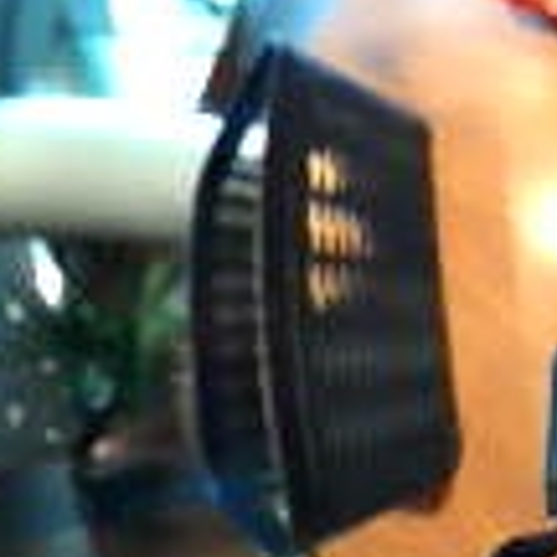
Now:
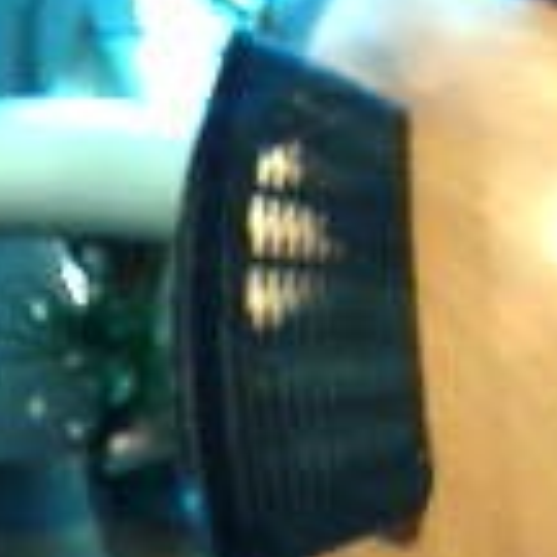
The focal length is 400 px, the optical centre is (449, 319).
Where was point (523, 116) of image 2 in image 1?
[540, 137]
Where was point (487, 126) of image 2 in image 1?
[506, 143]
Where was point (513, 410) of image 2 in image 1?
[534, 383]
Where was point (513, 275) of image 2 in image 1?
[532, 271]
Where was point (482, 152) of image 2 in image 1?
[502, 166]
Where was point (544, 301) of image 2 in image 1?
out of view
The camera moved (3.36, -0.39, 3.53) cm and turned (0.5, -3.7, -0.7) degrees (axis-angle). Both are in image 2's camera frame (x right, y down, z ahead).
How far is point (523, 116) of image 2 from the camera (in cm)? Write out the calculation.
Same point in image 1: (540, 137)
Lens distortion: too large to triangulate
Depth by eye ≈ 19.1 cm
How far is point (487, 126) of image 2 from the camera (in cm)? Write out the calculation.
Same point in image 1: (506, 143)
Lens distortion: too large to triangulate
Depth by eye ≈ 21.1 cm
